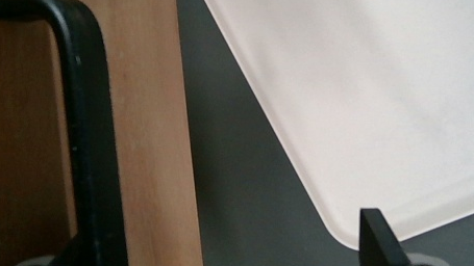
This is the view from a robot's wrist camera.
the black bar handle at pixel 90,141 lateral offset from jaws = left: 4 cm
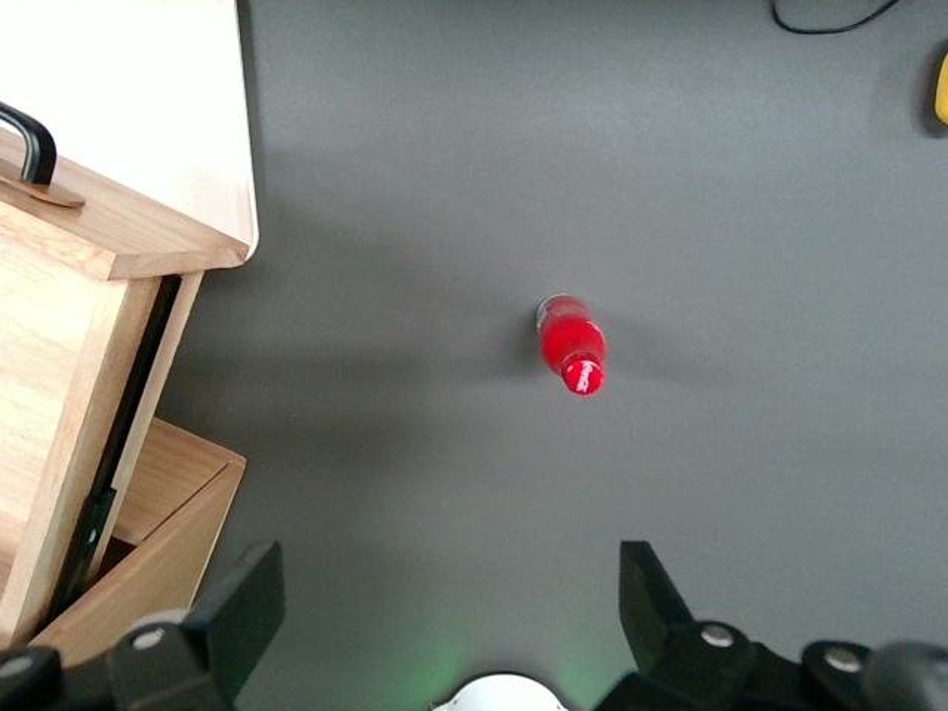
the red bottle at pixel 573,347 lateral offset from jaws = right: 8 cm
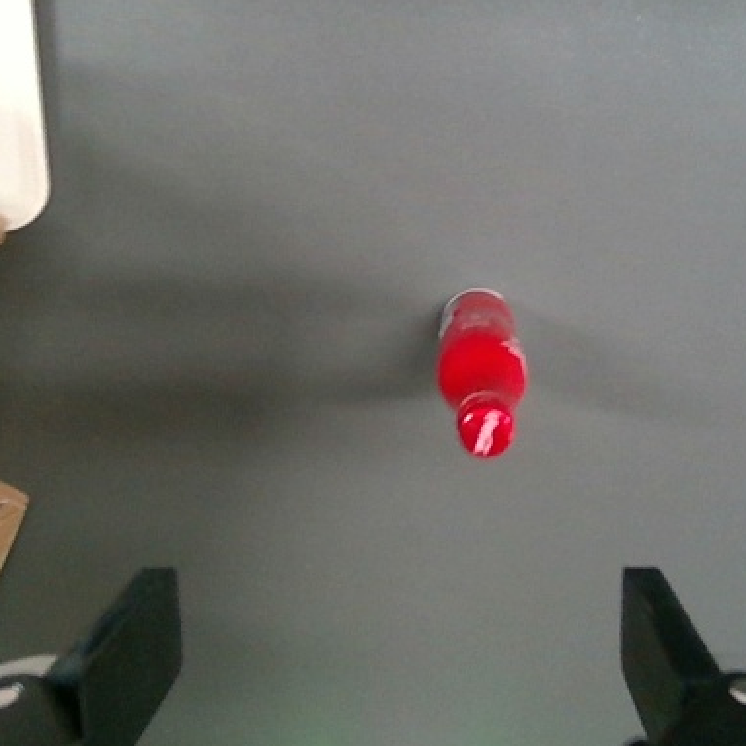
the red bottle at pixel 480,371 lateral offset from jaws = right: 3 cm
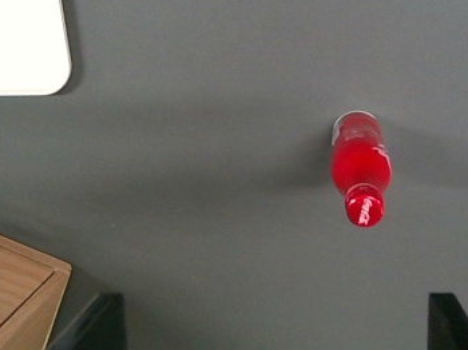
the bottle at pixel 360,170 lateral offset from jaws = right: 5 cm
